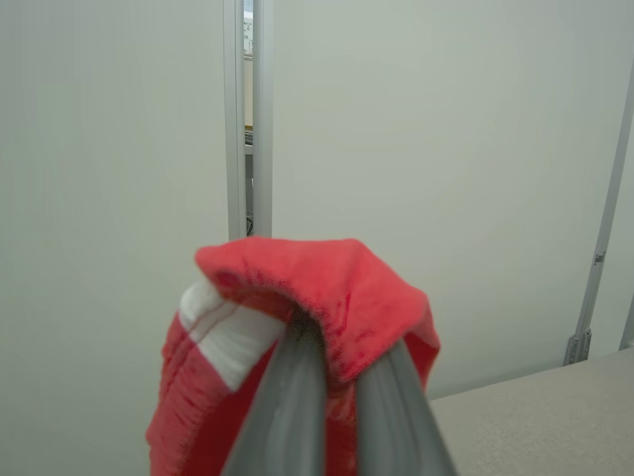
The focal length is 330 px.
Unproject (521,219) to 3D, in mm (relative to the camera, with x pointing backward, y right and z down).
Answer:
(-810, 541, -50)

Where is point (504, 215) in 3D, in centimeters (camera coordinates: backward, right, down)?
(-79.0, 48.0, -5.9)

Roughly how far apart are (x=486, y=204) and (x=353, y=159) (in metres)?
0.37

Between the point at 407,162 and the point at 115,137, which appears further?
the point at 407,162

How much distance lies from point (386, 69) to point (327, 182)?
24.1cm

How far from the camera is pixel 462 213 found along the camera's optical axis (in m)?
0.75

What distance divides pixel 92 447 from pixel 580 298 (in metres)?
1.37

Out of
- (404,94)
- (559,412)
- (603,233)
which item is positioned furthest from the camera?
(603,233)

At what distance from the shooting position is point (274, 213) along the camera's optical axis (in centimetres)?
62.1

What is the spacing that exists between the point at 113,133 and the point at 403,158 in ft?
1.70

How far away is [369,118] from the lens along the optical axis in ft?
2.03

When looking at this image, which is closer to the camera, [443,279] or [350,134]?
[350,134]

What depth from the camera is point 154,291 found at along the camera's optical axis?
596 millimetres

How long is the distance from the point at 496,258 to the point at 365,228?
404 millimetres

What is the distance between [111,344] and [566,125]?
113.5cm

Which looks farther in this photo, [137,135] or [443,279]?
[443,279]

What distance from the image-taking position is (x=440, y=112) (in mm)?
656

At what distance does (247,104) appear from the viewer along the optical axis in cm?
56.4

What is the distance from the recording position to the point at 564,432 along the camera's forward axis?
1.422 ft

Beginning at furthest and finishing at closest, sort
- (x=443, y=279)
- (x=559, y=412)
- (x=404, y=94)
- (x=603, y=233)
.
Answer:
(x=603, y=233) > (x=443, y=279) > (x=404, y=94) > (x=559, y=412)

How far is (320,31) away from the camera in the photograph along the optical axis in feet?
1.81

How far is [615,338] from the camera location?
1000 mm

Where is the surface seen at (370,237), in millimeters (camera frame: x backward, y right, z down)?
(-691, 115, -3)
